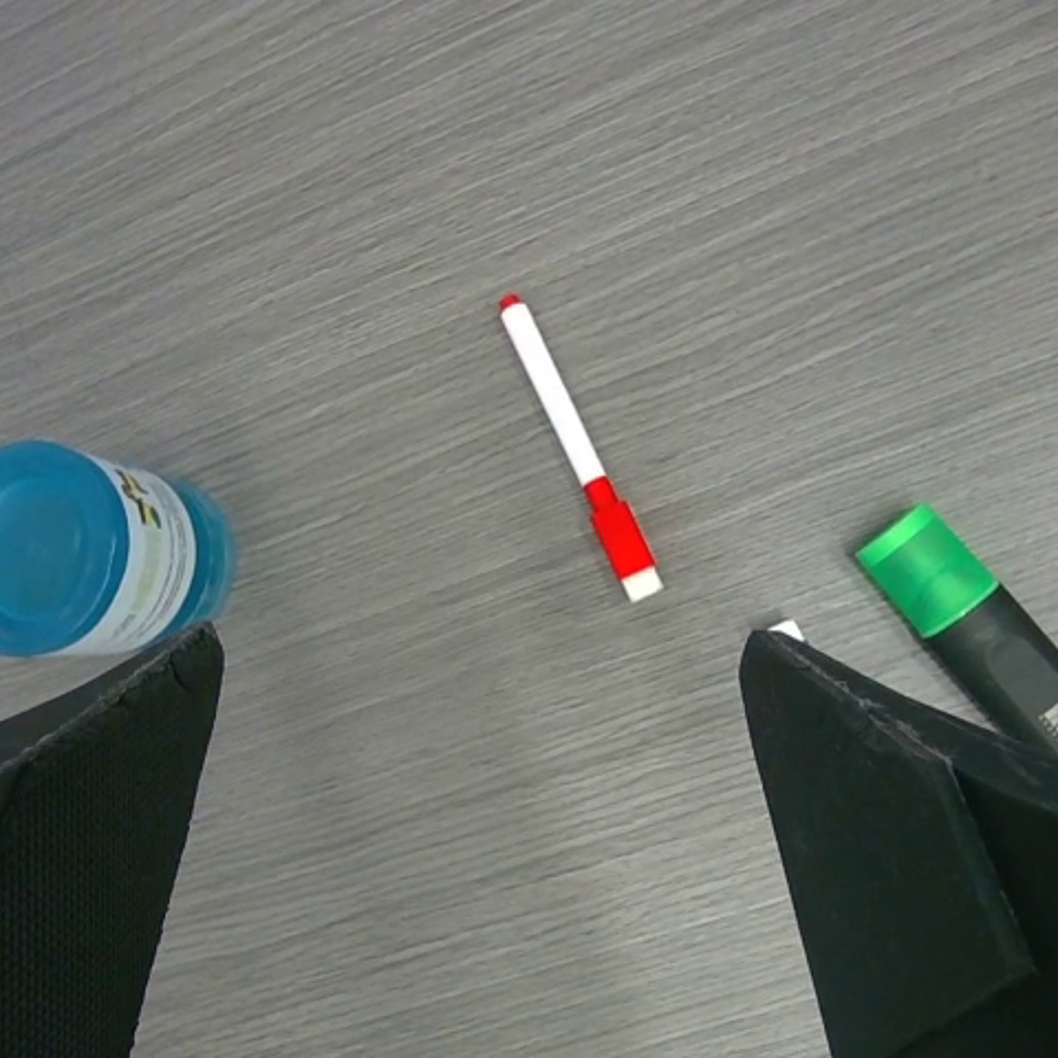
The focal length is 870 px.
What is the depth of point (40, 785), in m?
0.089
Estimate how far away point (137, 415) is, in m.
0.329
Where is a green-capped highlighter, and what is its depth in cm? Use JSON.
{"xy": [999, 655], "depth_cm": 24.6}
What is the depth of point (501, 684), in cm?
29.0
